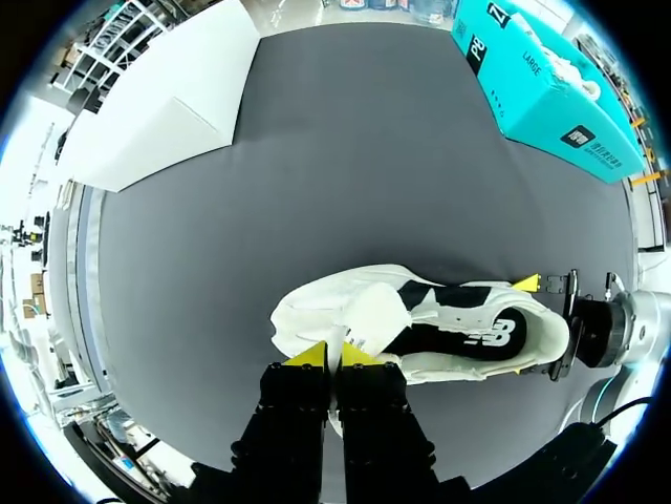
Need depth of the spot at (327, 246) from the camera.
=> around 24.5 cm
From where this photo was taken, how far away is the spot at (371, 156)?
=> around 24.1 cm
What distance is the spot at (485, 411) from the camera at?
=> around 21.0 cm
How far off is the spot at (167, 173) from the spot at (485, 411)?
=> around 64.2 cm
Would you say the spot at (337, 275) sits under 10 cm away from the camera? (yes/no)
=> no
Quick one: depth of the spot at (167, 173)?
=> around 28.6 cm
